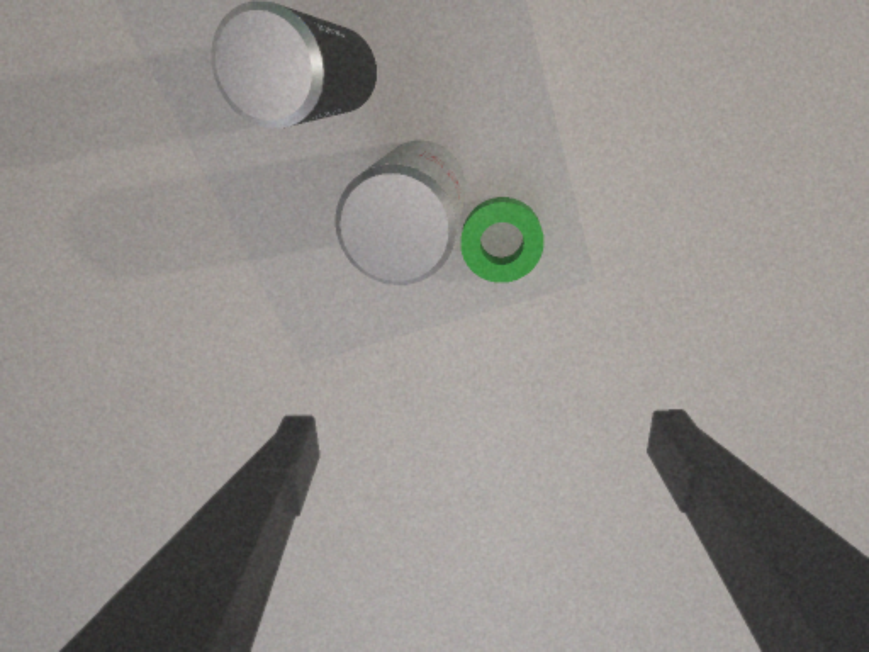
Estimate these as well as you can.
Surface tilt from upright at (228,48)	90°
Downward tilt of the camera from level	64°
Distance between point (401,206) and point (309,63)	8 cm
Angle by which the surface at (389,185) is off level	0°
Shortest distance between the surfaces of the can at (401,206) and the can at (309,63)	4 cm
